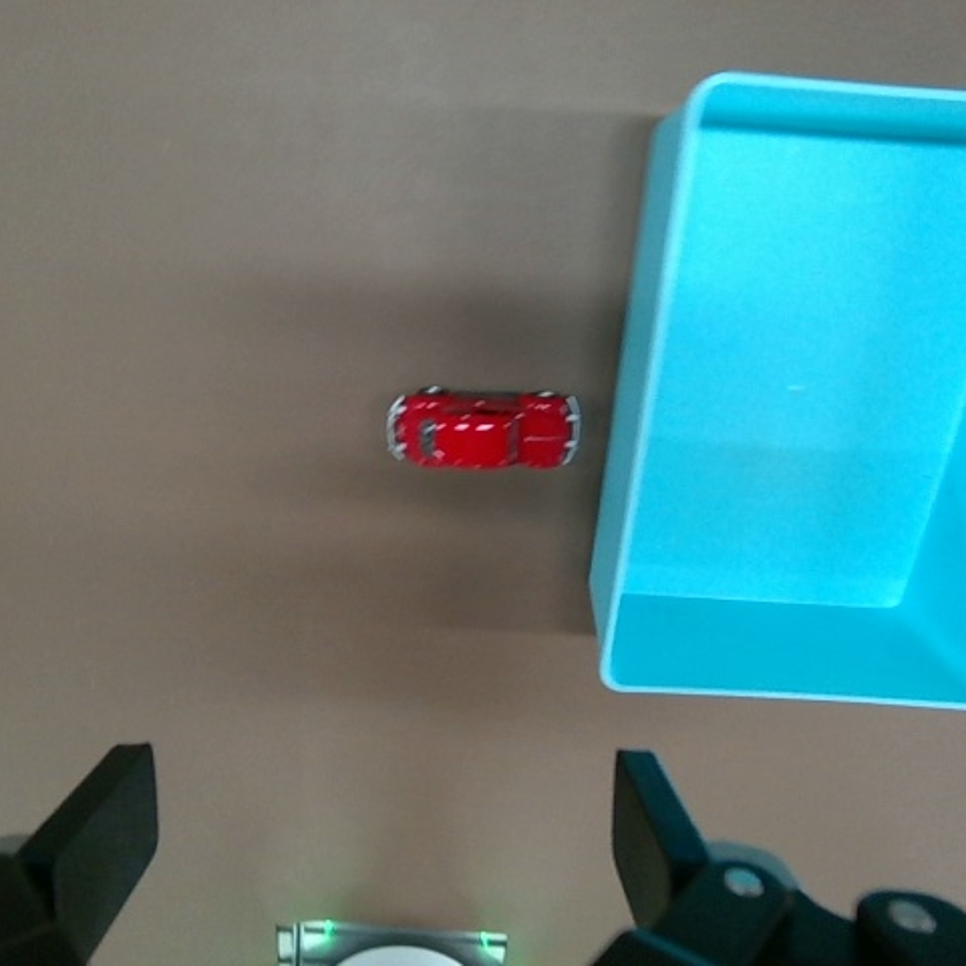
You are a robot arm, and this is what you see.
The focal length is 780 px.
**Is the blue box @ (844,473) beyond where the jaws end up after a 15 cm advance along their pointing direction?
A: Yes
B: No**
A

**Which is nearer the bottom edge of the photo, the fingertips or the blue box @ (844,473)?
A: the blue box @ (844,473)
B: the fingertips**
B

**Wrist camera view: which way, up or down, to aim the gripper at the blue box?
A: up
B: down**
A

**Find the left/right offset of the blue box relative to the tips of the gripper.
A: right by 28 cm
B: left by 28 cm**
A

